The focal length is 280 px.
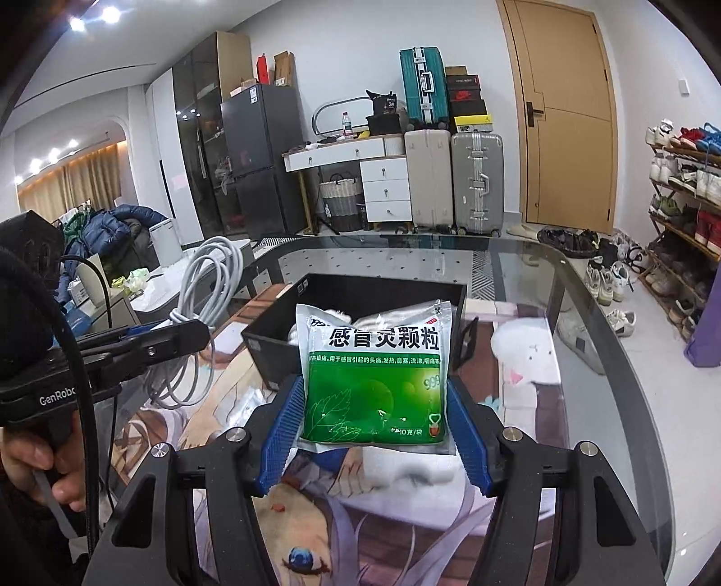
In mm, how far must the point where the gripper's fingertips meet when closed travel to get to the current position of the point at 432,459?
102

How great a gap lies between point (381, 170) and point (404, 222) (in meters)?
0.428

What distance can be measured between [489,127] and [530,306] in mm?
1732

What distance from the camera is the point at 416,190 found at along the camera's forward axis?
1775mm

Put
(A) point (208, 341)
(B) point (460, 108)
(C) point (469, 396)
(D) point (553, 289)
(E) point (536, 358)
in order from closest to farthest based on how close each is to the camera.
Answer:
(C) point (469, 396) < (A) point (208, 341) < (E) point (536, 358) < (D) point (553, 289) < (B) point (460, 108)

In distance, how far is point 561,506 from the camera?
0.051 meters

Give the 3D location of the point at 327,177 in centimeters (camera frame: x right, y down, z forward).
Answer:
(-42.9, -124.6, 232.8)

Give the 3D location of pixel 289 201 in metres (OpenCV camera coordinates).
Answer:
(-0.730, -0.953, 2.164)

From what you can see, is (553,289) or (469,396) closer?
(469,396)

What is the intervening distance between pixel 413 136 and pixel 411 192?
40.9 cm

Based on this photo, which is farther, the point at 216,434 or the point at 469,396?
the point at 216,434

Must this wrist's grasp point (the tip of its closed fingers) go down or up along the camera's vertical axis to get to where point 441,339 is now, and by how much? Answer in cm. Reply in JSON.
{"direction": "up", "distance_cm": 2.5}

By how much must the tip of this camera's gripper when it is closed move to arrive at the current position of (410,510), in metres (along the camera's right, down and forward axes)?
(0.024, 0.098, 0.023)

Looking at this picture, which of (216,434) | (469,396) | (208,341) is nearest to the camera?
(469,396)

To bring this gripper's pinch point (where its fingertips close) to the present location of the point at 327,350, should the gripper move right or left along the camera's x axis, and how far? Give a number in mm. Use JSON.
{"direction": "left", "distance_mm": 21}

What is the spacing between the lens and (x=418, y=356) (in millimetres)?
115

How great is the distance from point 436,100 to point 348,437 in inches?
77.89

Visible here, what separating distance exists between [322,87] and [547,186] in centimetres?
210.8

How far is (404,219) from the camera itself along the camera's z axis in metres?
1.936

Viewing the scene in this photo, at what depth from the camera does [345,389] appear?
113 millimetres

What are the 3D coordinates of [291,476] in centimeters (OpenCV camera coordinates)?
(-6.4, 12.7, 18.1)

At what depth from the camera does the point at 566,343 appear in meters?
0.272

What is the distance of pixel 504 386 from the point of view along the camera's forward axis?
23.3 centimetres

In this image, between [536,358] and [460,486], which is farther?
[536,358]

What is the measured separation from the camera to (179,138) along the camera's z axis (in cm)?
200.8

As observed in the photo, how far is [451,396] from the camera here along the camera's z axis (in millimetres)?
102

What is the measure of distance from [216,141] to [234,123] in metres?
0.376
